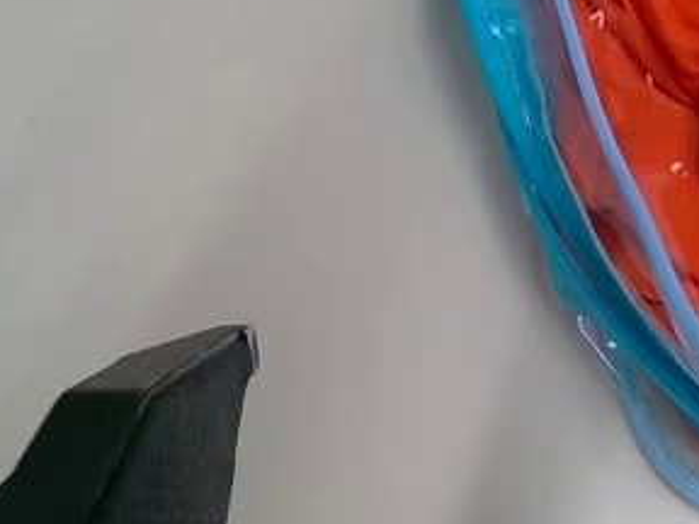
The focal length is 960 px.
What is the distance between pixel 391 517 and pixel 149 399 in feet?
0.382

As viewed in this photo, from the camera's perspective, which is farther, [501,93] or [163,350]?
[501,93]

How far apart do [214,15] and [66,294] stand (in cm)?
7.5

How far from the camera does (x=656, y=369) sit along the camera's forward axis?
179 millimetres

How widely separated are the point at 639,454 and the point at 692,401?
22mm

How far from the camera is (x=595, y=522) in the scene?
18.6 centimetres

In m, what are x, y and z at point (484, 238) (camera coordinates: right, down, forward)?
(0.029, -0.005, 0.208)

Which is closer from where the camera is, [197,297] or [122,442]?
[122,442]

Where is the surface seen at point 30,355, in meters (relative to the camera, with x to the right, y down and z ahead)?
(-0.059, 0.018, 0.192)

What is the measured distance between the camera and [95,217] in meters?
0.206

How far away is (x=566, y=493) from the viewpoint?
0.188 meters

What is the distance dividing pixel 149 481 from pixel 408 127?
155 millimetres

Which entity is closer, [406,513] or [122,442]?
[122,442]

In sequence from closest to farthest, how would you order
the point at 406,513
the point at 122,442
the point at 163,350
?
the point at 122,442
the point at 163,350
the point at 406,513

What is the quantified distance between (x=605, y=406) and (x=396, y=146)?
2.90 inches

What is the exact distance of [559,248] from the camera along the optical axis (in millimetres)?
192

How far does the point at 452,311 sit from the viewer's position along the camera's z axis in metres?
0.201

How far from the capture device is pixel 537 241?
205 millimetres

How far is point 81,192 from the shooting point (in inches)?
8.22

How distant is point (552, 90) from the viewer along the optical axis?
7.79 inches

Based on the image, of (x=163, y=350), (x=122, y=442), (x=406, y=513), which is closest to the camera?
(x=122, y=442)

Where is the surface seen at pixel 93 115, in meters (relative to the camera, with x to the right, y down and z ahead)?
(-0.054, -0.032, 0.217)

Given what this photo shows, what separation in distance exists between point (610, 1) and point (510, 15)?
24 mm
